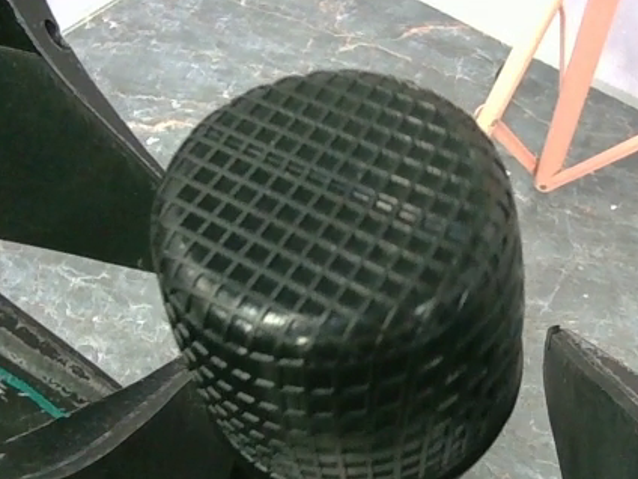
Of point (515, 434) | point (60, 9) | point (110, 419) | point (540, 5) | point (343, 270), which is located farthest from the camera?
point (60, 9)

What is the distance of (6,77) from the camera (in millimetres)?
181

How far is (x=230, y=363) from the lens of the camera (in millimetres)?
75

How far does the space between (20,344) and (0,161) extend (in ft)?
0.279

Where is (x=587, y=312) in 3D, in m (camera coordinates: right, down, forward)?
(0.210, 0.057, 0.486)

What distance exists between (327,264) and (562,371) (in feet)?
0.251

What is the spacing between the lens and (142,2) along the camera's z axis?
29.16 inches

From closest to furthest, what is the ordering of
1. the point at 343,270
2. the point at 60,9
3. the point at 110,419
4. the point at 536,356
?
the point at 343,270 < the point at 110,419 < the point at 536,356 < the point at 60,9

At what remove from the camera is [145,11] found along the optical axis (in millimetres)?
732

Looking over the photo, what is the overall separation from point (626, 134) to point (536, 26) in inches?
10.92

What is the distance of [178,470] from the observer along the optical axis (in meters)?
0.106

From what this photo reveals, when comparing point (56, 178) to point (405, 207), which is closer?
point (405, 207)

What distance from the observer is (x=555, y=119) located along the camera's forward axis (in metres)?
0.473

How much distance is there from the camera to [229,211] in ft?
0.251

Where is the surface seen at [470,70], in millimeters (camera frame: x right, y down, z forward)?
(154, -170, 649)

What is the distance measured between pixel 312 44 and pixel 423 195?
64.1 centimetres

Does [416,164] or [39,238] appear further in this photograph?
[39,238]

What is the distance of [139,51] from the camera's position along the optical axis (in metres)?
0.694

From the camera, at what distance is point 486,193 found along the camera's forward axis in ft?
0.248

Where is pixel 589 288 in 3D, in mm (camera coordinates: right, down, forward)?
(217, 39, 498)

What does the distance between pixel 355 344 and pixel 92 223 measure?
14.9 cm

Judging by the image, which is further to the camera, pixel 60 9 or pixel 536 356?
pixel 60 9

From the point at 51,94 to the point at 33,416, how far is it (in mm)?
89
